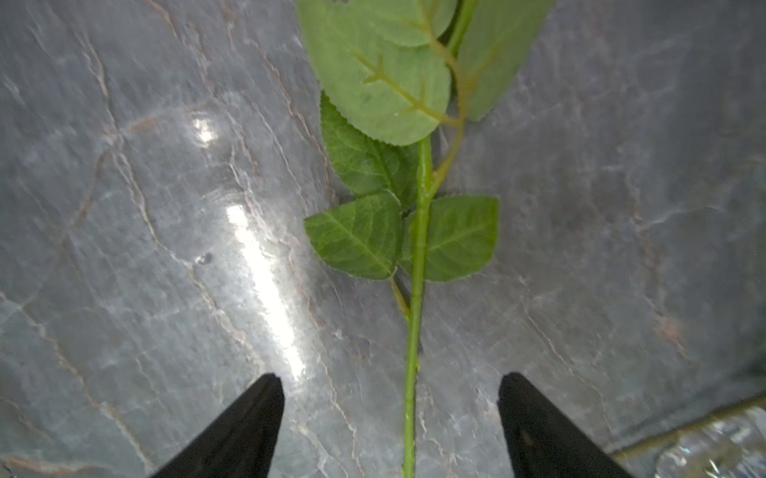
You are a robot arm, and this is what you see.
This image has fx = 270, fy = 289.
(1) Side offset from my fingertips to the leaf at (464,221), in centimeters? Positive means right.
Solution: 3
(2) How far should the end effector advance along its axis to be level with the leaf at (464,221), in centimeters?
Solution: 4
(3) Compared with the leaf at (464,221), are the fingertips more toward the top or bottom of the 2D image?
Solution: bottom
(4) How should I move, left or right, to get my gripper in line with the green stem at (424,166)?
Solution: right
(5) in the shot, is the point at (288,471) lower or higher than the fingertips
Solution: lower
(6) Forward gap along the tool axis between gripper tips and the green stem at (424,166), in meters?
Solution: 0.04
